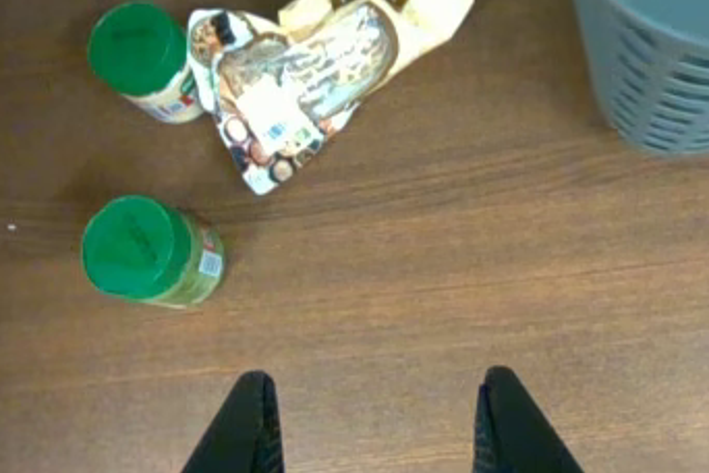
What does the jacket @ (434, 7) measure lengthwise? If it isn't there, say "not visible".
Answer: not visible
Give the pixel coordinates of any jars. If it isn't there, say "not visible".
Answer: (139, 247)
